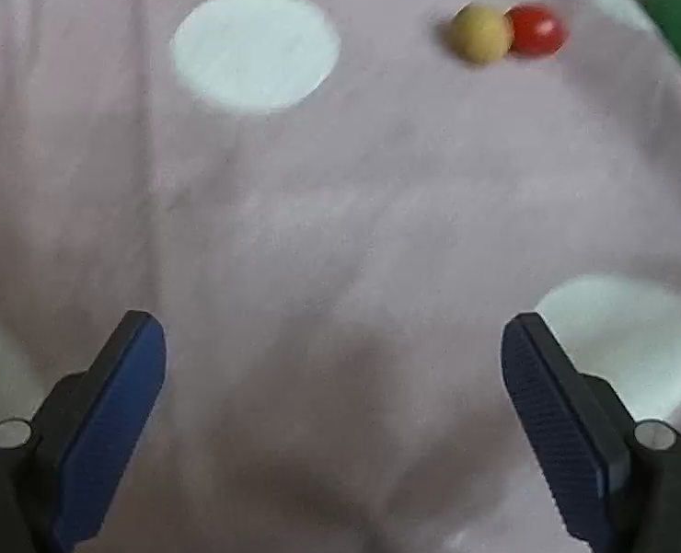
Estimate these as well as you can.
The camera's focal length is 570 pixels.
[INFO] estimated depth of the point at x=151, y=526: 4.9 in
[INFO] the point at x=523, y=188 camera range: 8.1 in
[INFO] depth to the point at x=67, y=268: 6.4 in
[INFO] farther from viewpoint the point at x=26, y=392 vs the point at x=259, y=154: The point at x=259, y=154
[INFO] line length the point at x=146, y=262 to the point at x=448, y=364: 3.8 in
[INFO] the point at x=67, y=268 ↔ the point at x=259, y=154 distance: 3.1 in
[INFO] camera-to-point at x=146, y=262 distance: 6.7 in
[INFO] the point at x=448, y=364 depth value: 6.6 in
